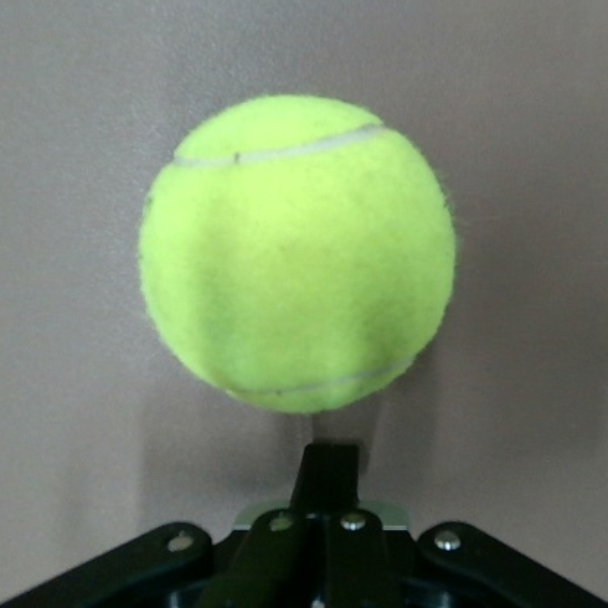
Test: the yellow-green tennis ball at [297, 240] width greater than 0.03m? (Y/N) Y
